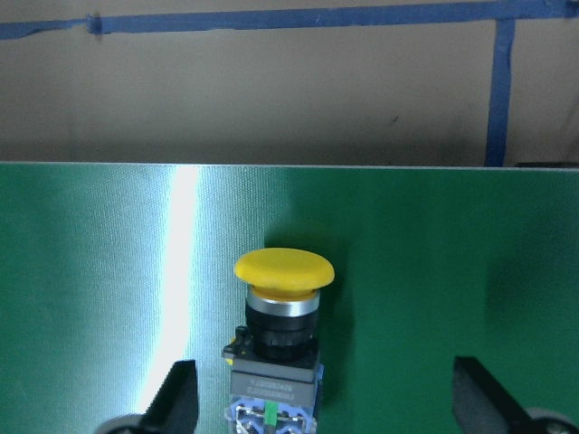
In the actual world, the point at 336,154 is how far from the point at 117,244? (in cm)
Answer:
12.8cm
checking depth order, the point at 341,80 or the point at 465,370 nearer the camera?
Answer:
the point at 465,370
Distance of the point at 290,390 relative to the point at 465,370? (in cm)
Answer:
6.5cm
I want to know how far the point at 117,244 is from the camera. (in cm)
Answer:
19.7cm
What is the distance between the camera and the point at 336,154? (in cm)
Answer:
24.5cm
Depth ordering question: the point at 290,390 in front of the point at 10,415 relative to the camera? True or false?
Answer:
true
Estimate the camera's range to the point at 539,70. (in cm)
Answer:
22.4cm
